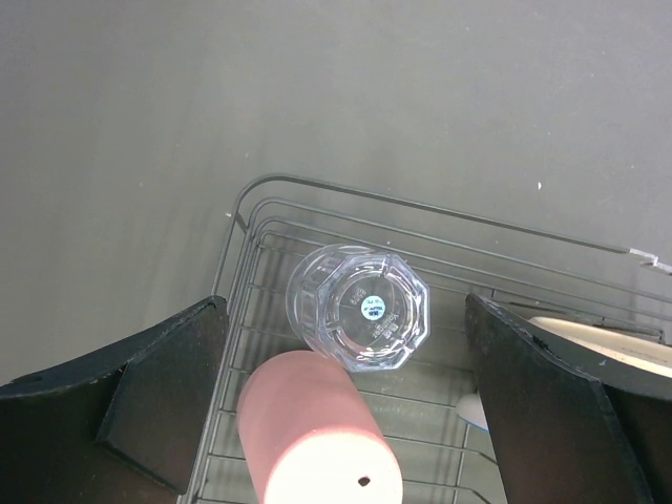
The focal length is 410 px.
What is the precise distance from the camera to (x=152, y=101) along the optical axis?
0.309m

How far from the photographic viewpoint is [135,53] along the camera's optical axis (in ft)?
1.015

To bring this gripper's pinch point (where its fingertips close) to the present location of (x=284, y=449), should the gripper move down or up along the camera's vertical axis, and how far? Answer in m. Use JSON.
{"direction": "down", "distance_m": 0.062}

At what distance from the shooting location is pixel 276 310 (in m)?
0.317

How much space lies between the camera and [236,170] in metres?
0.319

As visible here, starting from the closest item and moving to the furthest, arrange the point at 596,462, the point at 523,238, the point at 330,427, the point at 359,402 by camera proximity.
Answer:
the point at 596,462
the point at 330,427
the point at 359,402
the point at 523,238

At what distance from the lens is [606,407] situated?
0.067 metres

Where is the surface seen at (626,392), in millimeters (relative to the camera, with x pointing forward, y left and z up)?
(63, -44, -22)

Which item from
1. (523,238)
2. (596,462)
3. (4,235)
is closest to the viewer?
(596,462)

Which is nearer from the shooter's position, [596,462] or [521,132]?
[596,462]

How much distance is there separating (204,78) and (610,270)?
398mm

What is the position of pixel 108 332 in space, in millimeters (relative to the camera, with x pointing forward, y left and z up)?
(292, 167, -57)

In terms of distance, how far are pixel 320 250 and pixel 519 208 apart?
0.217m

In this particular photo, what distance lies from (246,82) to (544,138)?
271 mm

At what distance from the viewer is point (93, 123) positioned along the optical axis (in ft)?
0.985

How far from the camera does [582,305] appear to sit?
14.73 inches

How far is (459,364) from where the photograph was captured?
34.5 centimetres

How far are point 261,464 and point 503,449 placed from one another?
10.5 cm

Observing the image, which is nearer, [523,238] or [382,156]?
[382,156]

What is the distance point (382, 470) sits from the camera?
17.4 centimetres

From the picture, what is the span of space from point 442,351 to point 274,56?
279 millimetres

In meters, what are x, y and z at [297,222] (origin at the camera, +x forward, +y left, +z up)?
(0.326, 0.035, 0.024)

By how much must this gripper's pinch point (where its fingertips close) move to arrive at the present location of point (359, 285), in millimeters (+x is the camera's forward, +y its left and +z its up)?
(70, -9, 2)

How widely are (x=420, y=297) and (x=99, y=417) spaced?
17.4 cm

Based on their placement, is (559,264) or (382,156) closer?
(382,156)

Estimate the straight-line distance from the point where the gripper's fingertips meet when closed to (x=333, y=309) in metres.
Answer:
0.068

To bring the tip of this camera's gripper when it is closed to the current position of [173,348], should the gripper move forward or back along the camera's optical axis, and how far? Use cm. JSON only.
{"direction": "back", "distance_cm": 4.4}
